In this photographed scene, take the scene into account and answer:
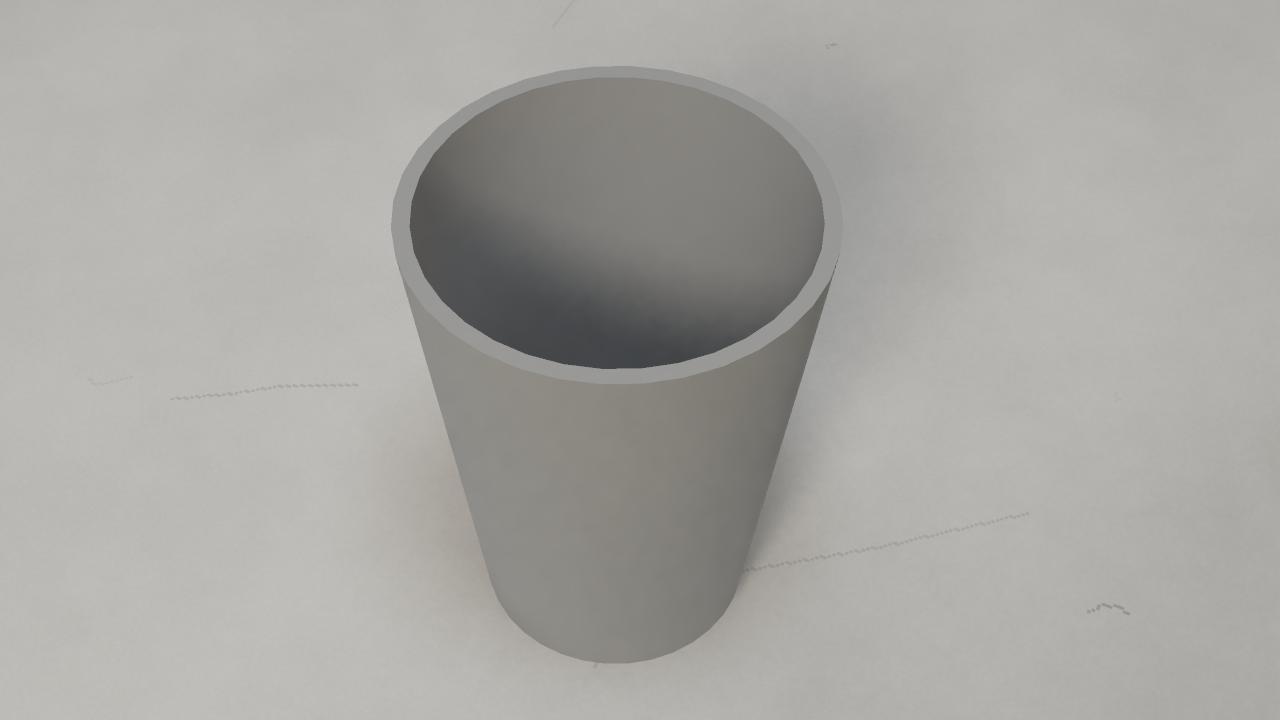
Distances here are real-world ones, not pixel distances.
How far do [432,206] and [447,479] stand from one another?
0.290ft

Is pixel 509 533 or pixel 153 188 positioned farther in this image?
pixel 153 188

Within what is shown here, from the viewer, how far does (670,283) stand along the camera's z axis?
13.86 inches

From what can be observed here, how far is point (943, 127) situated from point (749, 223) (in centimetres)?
14.3

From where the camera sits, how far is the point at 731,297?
1.130ft

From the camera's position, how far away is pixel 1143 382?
1.330ft

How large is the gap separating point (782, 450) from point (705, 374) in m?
0.115

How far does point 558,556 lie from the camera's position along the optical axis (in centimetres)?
32.5

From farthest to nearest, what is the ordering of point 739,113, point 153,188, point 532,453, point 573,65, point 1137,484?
point 573,65 → point 153,188 → point 1137,484 → point 739,113 → point 532,453

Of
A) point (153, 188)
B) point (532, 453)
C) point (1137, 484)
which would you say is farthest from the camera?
point (153, 188)

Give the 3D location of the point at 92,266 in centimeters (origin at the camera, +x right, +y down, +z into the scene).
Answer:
(-12.5, -2.1, 42.4)

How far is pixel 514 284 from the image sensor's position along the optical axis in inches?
13.58

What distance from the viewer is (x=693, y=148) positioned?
1.082 feet

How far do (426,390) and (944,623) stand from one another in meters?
0.121

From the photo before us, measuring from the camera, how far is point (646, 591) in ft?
1.094

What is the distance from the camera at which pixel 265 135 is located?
45.4 centimetres

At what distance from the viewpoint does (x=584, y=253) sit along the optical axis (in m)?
0.349

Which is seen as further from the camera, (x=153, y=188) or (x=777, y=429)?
(x=153, y=188)

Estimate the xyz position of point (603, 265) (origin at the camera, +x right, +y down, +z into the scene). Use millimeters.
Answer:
(-7, -18, 351)

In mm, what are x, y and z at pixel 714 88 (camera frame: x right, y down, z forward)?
(13, -47, 321)

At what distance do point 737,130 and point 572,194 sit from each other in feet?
0.115

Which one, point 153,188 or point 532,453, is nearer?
point 532,453

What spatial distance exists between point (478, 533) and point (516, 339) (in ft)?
0.123
